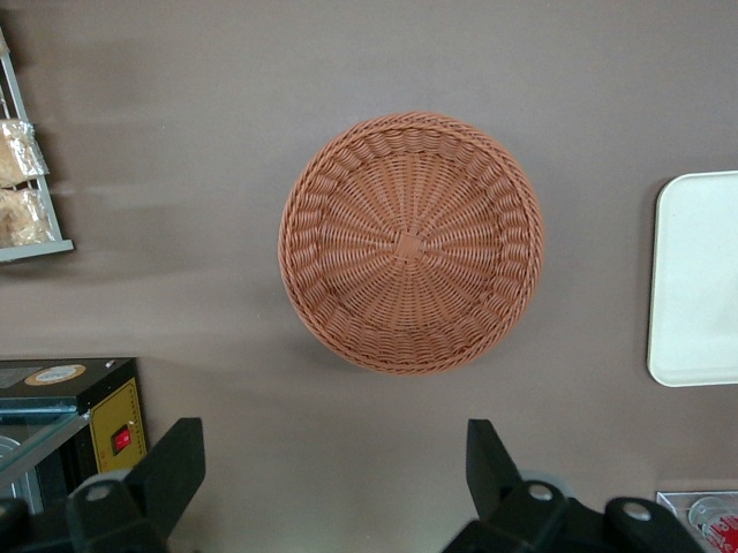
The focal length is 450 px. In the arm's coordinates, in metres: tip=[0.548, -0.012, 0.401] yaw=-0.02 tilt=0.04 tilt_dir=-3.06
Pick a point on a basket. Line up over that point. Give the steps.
Basket: pixel (411, 233)
Where the gripper would land: (373, 271)
Gap right in the picture ≈ 0.045 m
Gap up in the picture ≈ 0.047 m
Picture right, in the arm's axes = (cos(yaw), sin(yaw)) = (cos(-0.02), sin(-0.02)) = (1.000, -0.020)
Picture up, in the arm's axes = (-sin(yaw), cos(yaw)) = (0.020, 1.000)
Move = gap right × picture right + gap up × picture up = 0.045 × (1.000, -0.020) + 0.047 × (0.020, 1.000) = (0.046, 0.046) m
New position = tip + move = (0.548, -0.012) + (0.046, 0.046) = (0.594, 0.034) m
Distance to move = √(0.046² + 0.046²) = 0.065 m
Lined up before moving (within 0.02 m)? 0.065 ≥ 0.02, so no
